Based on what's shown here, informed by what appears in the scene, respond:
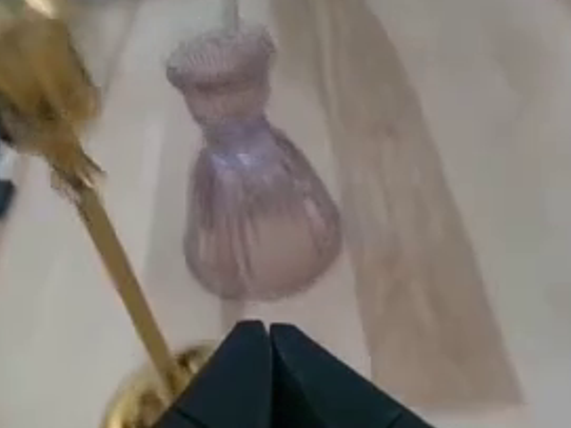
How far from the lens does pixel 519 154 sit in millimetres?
312

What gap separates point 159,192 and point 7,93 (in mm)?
207

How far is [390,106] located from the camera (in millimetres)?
355

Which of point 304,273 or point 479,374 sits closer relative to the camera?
point 479,374

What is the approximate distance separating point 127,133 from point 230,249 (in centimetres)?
13.8

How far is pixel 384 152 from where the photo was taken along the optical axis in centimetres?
32.9

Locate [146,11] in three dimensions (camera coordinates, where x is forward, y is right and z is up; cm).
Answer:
(49.0, -10.1, 14.6)

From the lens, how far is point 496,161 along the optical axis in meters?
0.31

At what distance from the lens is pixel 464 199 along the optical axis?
0.977 feet

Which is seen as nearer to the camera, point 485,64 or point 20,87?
point 20,87

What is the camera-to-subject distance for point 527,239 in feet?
0.91

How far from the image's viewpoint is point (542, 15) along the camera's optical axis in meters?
0.39

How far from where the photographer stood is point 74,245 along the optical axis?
1.037ft

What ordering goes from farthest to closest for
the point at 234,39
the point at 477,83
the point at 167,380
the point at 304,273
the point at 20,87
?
the point at 477,83, the point at 304,273, the point at 234,39, the point at 167,380, the point at 20,87

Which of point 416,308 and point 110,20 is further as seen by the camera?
point 110,20

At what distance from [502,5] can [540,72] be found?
0.240ft

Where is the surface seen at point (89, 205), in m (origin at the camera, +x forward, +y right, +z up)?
(0.159, -0.047, 0.002)

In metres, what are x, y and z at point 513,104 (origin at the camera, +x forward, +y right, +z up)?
(0.339, 0.106, 0.051)

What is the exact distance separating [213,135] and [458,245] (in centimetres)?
10.6

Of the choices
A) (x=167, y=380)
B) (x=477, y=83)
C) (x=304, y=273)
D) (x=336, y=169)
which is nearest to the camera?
(x=167, y=380)

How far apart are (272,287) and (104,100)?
198 mm

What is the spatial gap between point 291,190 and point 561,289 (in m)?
0.10

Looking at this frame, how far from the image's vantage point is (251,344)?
0.09m
